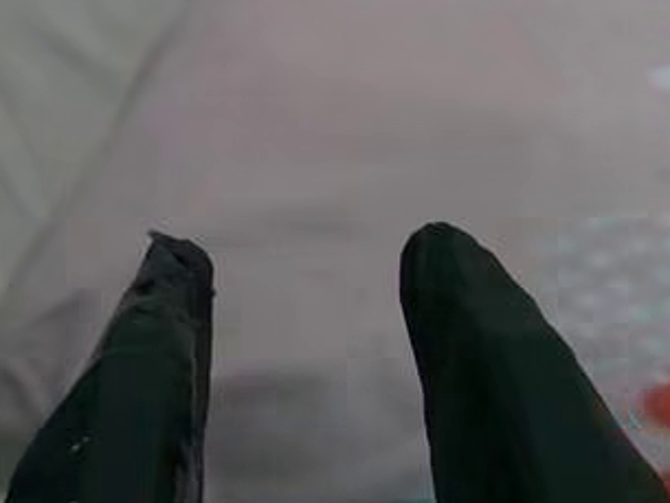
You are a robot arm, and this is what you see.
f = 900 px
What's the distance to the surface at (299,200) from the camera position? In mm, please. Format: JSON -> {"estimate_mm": 362}
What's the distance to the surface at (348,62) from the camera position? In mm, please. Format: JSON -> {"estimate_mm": 388}
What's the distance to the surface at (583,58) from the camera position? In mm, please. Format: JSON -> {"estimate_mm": 359}
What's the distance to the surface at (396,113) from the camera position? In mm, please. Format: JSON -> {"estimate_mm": 365}
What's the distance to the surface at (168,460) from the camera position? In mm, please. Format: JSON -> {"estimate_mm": 69}
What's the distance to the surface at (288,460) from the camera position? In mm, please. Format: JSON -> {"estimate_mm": 350}
